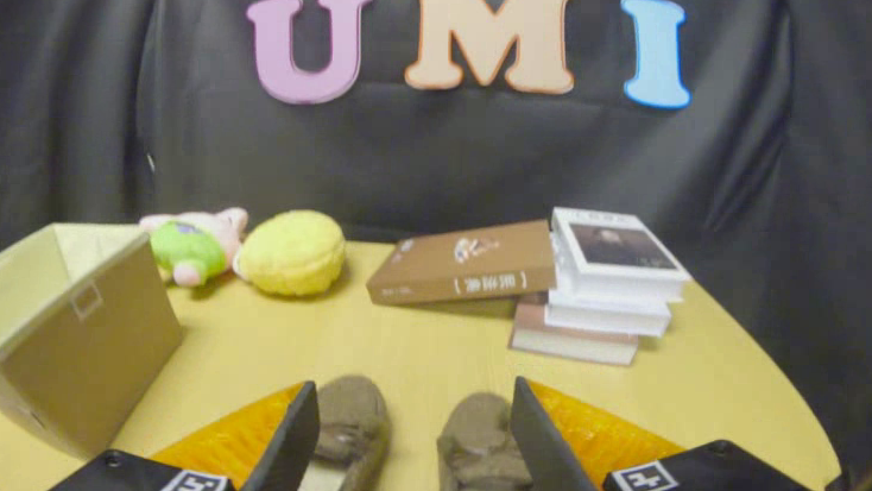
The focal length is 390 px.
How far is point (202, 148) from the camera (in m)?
0.853
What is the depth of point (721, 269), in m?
0.731
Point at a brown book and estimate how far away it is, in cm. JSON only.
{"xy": [486, 262], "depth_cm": 51.8}
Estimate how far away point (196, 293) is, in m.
0.552
